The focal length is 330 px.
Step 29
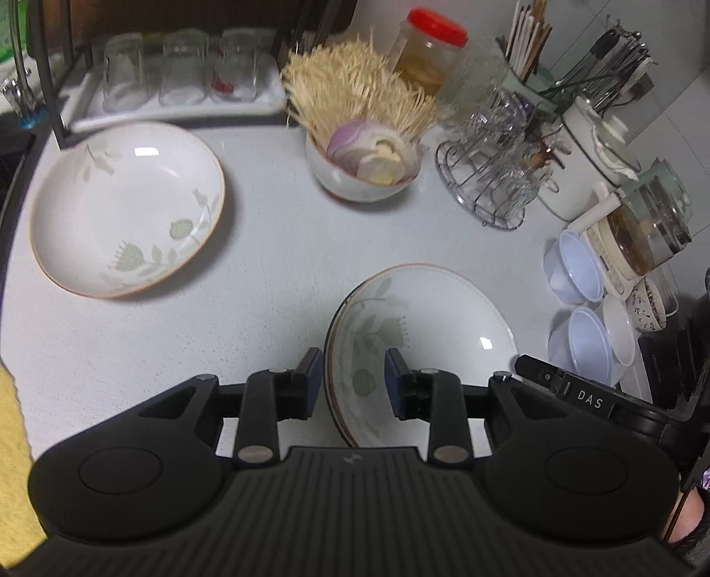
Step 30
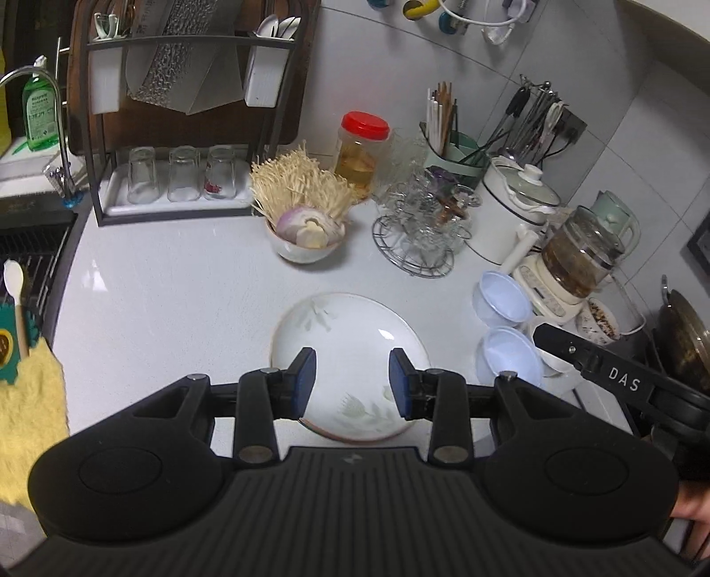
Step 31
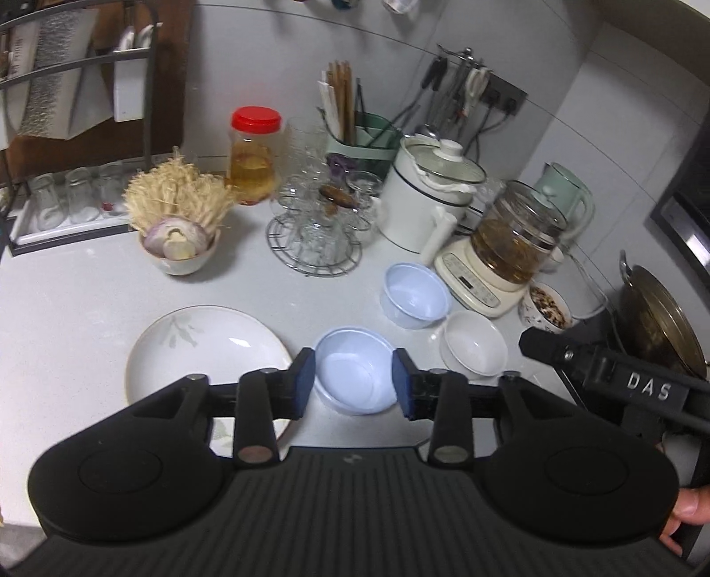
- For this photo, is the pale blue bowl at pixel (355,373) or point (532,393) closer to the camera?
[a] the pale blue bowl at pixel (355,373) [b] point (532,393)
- [b] point (532,393)
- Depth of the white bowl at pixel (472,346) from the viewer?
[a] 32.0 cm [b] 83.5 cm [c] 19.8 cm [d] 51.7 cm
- [d] 51.7 cm
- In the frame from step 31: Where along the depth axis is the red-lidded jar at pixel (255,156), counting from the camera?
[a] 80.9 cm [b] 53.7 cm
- [b] 53.7 cm
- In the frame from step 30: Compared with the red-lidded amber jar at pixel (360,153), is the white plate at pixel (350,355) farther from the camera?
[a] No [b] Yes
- [a] No
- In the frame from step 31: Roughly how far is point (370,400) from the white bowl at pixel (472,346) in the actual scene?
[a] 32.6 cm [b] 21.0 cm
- [b] 21.0 cm
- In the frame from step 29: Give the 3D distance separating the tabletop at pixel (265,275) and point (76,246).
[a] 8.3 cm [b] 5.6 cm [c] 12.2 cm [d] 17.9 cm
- [d] 17.9 cm
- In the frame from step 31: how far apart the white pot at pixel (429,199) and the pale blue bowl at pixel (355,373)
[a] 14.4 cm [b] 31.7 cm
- [b] 31.7 cm
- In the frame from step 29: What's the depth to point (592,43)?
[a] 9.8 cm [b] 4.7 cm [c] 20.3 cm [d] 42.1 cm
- [d] 42.1 cm
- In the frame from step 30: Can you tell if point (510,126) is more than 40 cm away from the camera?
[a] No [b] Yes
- [b] Yes
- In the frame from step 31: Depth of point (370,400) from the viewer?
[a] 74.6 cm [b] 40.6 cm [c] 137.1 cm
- [b] 40.6 cm
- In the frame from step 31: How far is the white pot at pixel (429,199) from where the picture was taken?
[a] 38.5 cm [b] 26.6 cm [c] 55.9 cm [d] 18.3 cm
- [c] 55.9 cm
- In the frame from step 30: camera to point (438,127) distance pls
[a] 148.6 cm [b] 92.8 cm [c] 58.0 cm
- [c] 58.0 cm
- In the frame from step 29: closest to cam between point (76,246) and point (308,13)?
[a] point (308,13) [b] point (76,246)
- [b] point (76,246)
